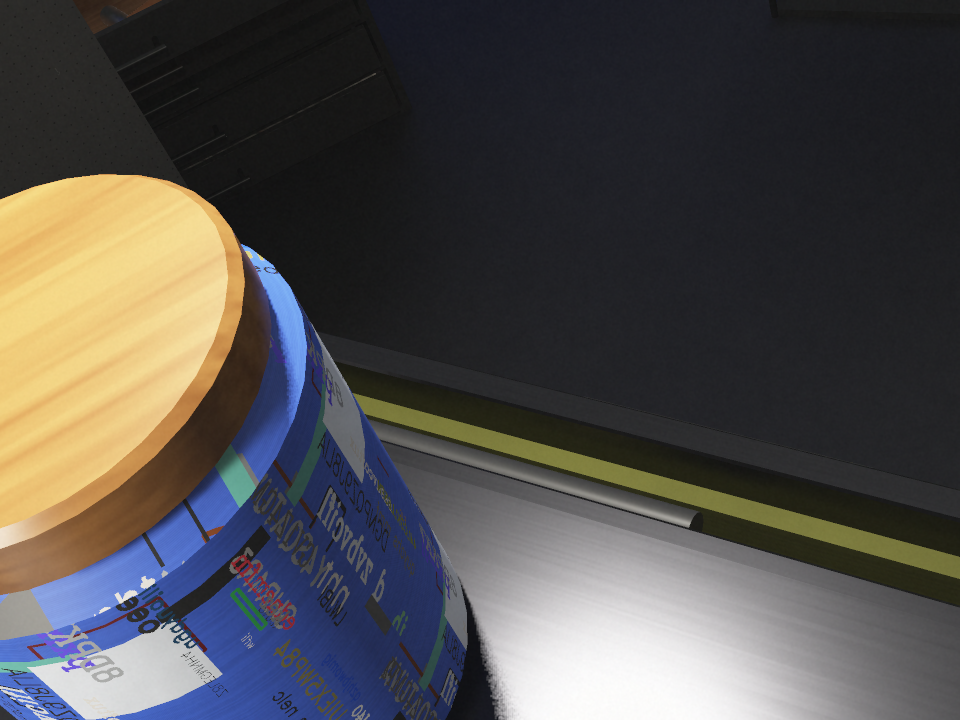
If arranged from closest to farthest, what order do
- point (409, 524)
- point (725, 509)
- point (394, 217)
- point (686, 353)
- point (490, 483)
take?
point (409, 524)
point (490, 483)
point (725, 509)
point (686, 353)
point (394, 217)

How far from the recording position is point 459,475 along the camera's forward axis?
364 millimetres

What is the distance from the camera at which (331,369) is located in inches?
10.29

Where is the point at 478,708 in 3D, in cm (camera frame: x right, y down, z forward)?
(0.0, 7.3, 30.7)

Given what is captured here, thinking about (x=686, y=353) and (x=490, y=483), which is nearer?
(x=490, y=483)

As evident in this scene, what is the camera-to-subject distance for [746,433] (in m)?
1.749

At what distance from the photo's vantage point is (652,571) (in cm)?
31.6

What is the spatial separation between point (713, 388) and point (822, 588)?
1.519 metres

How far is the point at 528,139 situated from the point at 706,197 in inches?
12.59

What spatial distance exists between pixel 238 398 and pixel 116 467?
23 mm

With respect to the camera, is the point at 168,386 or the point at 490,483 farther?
the point at 490,483

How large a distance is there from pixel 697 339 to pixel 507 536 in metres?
1.553

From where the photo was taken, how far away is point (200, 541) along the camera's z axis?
227mm

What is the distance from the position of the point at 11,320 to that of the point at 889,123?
6.219 feet

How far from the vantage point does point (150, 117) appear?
7.044 feet

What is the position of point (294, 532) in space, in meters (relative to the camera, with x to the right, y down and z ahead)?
(-0.031, 0.029, 0.242)

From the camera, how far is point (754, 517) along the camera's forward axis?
516mm

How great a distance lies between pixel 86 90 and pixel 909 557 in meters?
0.672

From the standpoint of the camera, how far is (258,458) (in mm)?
232

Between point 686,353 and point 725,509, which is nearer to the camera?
point 725,509

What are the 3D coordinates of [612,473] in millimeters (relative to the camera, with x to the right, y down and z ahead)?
(50, 42, 546)

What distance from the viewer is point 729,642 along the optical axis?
0.984 ft

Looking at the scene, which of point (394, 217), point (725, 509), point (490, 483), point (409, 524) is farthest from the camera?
point (394, 217)
